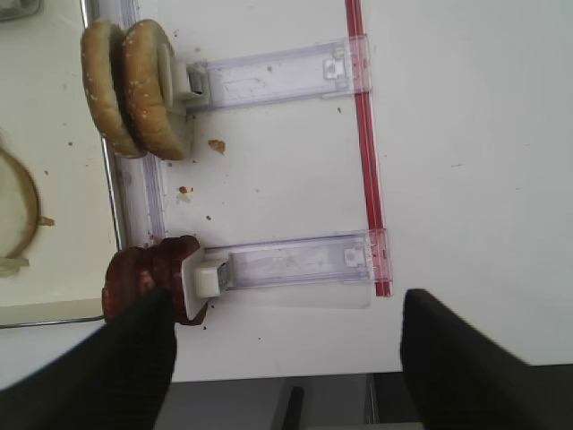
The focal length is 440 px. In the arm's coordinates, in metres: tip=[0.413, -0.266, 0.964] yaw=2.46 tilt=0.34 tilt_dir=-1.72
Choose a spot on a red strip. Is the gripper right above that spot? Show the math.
Red strip: pixel (372, 205)
Going straight down, the gripper lands at: (335, 223)
Error right in the picture ≈ 0.026 m
Error up in the picture ≈ 0.014 m
Picture right, in the arm's axes = (cos(yaw), sin(yaw)) = (cos(2.46), sin(2.46)) = (-0.777, 0.630)
Picture up, in the arm's axes = (-sin(yaw), cos(yaw)) = (-0.630, -0.777)
Move = error right × picture right + error up × picture up = 0.026 × (-0.777, 0.630) + 0.014 × (-0.630, -0.777) = (-0.029, 0.006) m
Target = tip + move = (0.413, -0.266) + (-0.029, 0.006) = (0.384, -0.260) m
Distance to move = √((-0.029)² + 0.006²) = 0.030 m
Lined up (within 0.02 m)? 0.030 ≥ 0.02, so no
